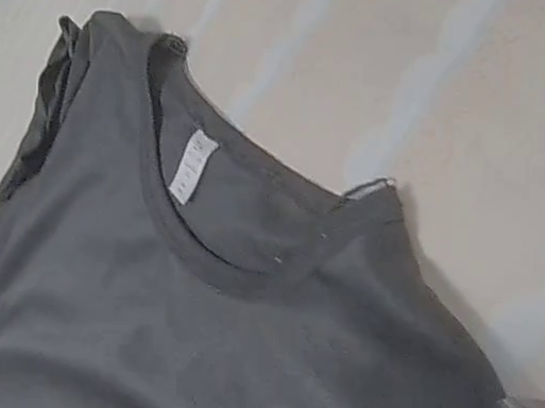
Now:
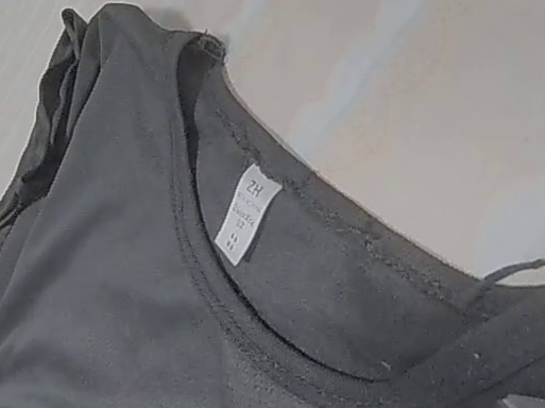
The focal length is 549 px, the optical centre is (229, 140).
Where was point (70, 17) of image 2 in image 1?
[66, 23]
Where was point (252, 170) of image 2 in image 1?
[197, 134]
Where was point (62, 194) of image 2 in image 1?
[54, 169]
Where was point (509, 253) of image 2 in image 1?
[360, 176]
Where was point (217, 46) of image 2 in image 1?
[180, 44]
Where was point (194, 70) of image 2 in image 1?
[162, 63]
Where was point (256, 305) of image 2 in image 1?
[196, 232]
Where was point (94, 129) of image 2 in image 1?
[82, 113]
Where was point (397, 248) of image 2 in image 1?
[291, 180]
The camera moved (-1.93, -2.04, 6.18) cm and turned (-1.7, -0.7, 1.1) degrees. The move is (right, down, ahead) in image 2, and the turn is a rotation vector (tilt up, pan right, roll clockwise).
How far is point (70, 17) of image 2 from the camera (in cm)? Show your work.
Match in image 1: (66, 23)
Lens distortion: too large to triangulate
Estimated depth ≈ 37.0 cm
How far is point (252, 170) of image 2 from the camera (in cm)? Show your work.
Match in image 1: (197, 134)
Lens distortion: small
Without the rotation = (197, 134) rotated by (1.7, 0.7, -1.1) degrees = (203, 118)
Shift in y = 118 − 170 = -52 px
Pixels from centre = 118 − 140 = -22 px
Depth = (focal length × move down − pixels from centre × move ahead) / shift = (549 × (-2.04) − (-22) × 6.18) / (-52) = (-1119.96 − (-135.96)) / (-52) = -984 / (-52) = 18.9 cm
